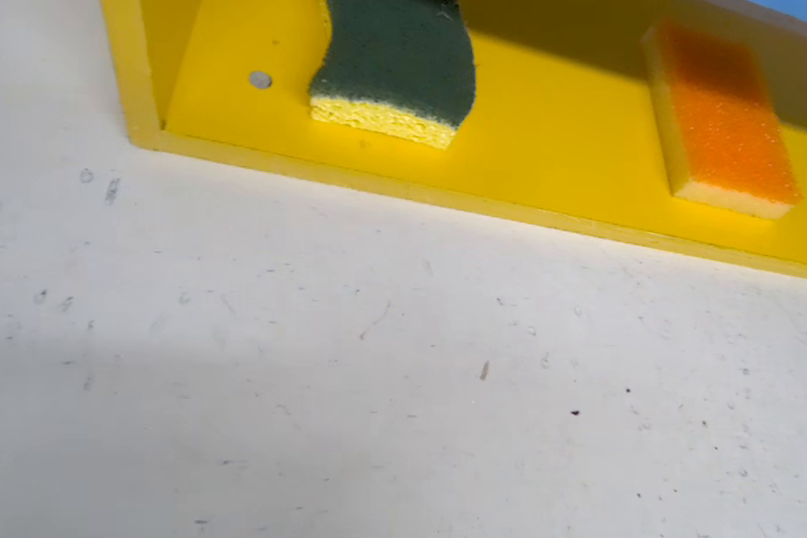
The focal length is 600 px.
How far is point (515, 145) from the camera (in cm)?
29.5
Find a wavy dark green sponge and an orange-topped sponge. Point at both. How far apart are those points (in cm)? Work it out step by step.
Wavy dark green sponge: at (398, 74), depth ≈ 25.7 cm
Orange-topped sponge: at (721, 133), depth ≈ 32.4 cm
Difference in the image plane ≈ 16.7 cm
Depth difference = 32.4 - 25.7 = 6.7 cm
Distance = √(difference in the image plane² + depth difference²) = √(16.7² + 6.7²) = 18.0 cm
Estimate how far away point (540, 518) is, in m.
0.23
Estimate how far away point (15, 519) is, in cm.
17.4
